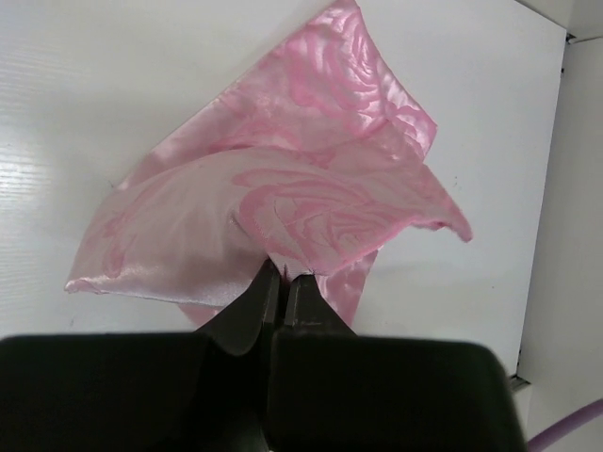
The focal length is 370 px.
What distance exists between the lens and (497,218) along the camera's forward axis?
0.654 m

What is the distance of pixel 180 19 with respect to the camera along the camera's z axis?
0.311 m

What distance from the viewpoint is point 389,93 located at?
0.450 meters

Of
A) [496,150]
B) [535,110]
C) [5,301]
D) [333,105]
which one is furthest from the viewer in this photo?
[535,110]

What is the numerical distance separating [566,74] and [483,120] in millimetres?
339

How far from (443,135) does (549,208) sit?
0.428m

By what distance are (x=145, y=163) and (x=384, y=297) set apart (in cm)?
35.6

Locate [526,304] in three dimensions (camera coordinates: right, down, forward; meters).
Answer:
(0.477, 0.160, 0.779)

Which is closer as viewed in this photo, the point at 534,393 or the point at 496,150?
the point at 496,150

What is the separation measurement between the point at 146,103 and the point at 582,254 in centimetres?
83.9

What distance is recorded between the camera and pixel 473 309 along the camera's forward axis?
657 mm

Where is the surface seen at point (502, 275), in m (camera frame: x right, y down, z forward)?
(0.382, 0.087, 0.698)

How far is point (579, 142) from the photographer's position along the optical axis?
2.422 feet

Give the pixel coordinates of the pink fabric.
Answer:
(284, 188)

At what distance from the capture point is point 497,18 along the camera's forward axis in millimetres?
558

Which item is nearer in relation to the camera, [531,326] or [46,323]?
[46,323]

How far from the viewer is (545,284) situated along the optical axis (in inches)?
31.50

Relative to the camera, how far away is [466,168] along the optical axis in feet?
1.888
